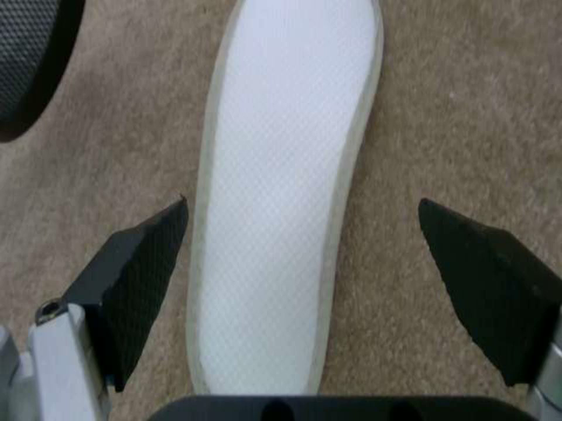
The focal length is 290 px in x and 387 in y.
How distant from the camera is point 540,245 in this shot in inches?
5.47

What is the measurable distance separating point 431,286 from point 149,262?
0.139m

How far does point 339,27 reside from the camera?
0.625ft

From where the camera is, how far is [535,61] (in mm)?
163

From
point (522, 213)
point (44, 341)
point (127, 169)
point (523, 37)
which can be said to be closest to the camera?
point (44, 341)

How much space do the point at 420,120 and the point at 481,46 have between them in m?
0.052

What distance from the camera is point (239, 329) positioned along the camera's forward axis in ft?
0.511

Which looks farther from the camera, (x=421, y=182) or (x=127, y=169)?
(x=127, y=169)

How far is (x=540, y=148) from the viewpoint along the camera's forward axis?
0.493ft

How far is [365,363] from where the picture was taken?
6.04 inches

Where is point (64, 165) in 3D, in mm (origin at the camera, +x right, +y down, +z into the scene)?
(-248, -37, 320)

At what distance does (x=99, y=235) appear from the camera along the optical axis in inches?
10.42

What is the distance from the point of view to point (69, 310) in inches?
2.69

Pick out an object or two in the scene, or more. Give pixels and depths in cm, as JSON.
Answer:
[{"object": "insole", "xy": [281, 193], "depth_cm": 16.4}]

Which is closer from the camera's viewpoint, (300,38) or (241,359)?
(241,359)

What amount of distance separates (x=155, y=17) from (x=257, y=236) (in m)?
0.290

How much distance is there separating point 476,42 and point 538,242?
0.332 feet

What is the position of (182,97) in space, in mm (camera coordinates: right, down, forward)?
(-97, -82, 276)
